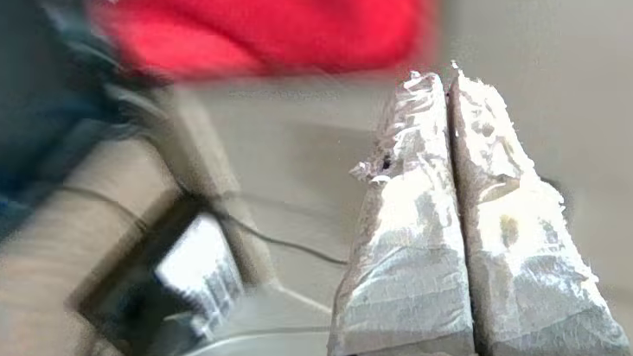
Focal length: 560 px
Input: I'd like the distance from the camera to pixel [627, 257]. A rough figure will do. Answer in a sentence.
Output: The depth is 0.36 m.
Input: depth of pixel [179, 27]
A rough figure will do. Answer in a sentence.
Output: Pixel [179, 27] sits about 0.32 m away.
Input: Camera-to-pixel [627, 160] range? A rough figure will do. Tell me briefly.
Output: 0.30 m or so.
Input: Using depth, how far is pixel [627, 160] from pixel [395, 20]? A rough figure will do. Tell me briefly.
Output: About 0.16 m apart.
Input: What's the depth to pixel [395, 20]? A rough figure will do. Tell me briefly.
Output: 0.29 m.
Input: How far away does pixel [541, 29] sit from the point where this was shot? A rough figure will do. Answer in a sentence.
Output: That's 0.27 m.
Input: camera to pixel [611, 54] distance pls
A rough figure will do. Tell me briefly.
Output: Approximately 0.26 m.
